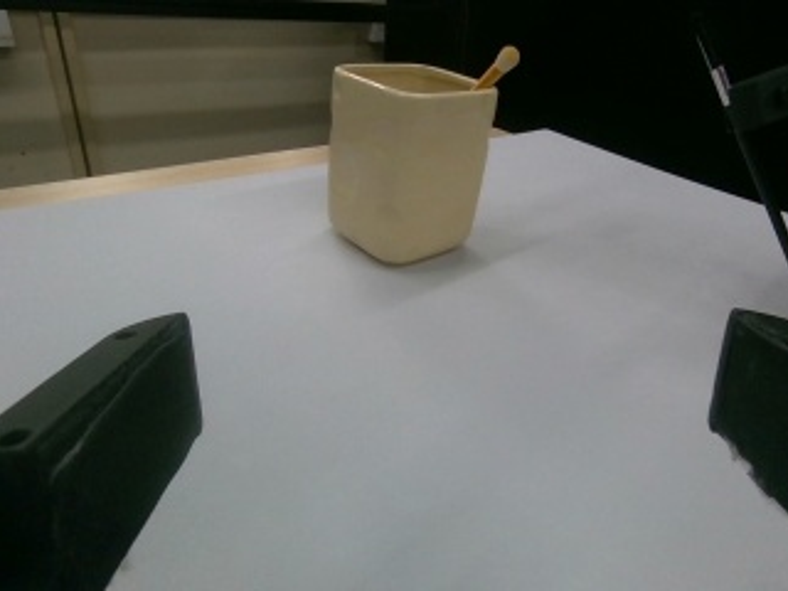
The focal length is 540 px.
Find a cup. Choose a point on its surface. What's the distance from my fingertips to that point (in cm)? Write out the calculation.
Where the fingertips would meet: pixel (447, 331), depth ≈ 11.4 cm
Cup: pixel (410, 158), depth ≈ 30.4 cm
Ahead = object depth - fingertip depth = 30.4 - 11.4 = 19.0 cm
Right of the fingertips ≈ -0.5 cm
Down from the fingertips ≈ -8.6 cm
Total distance = sqrt(ahead^2 + right^2 + down^2) = sqrt(19.0^2 + (-0.5)^2 + (-8.6)^2) = 20.9 cm
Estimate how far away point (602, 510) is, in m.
0.207
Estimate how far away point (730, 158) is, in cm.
96.6
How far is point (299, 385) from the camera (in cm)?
24.8
